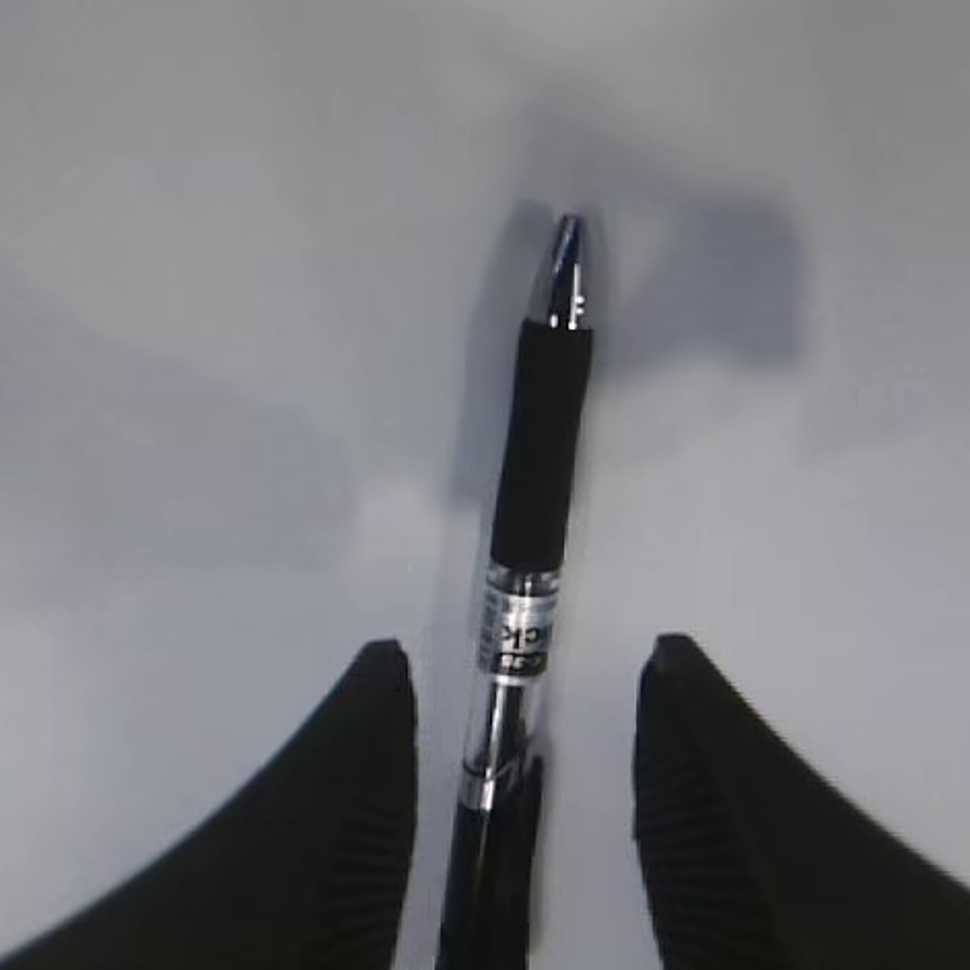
1. Would the hand remain short of the pen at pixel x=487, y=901 following a 5 centimeters forward move along its axis?
a) No
b) Yes
a) No
2. Where is the pen vertically relative to where my hand is pointing, in the wrist camera image?
a) up: 6.6 centimeters
b) down: 6.6 centimeters
b) down: 6.6 centimeters
3. What's the sideways correction so the jaws line up with the pen?
left: 0.5 centimeters
